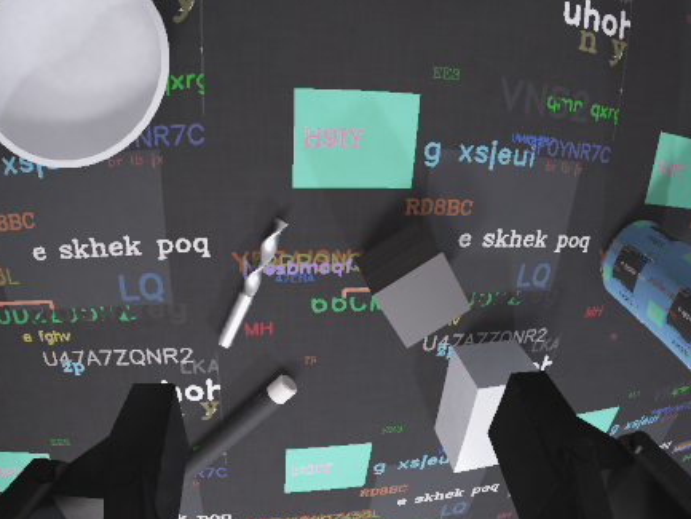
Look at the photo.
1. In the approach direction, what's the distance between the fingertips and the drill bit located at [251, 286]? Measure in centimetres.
12.8 cm forward.
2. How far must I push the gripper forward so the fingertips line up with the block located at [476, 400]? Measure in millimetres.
Close to 99 mm.
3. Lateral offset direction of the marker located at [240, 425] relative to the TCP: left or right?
Left, no doubt.
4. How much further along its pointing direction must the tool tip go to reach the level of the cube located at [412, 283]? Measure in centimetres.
10.5 cm from the fingertips.
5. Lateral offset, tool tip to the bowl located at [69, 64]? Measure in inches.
It's 3.9 in left.
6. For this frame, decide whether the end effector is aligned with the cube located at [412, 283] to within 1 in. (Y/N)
N
